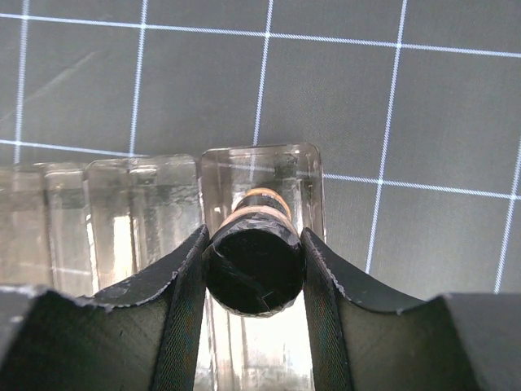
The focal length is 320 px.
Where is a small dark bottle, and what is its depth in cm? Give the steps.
Location: (254, 252)
Endpoints: (219, 227), (301, 287)
Span in the image = sqrt((301 - 219)^2 + (287 - 227)^2) = 102 px
Actual span ≈ 3.9 cm
Distance = focal length * actual span / span in the image = 320 * 3.9 / 102 = 12.2 cm
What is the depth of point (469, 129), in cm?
24.8
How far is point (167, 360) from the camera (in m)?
0.075
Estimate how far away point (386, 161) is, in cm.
25.4
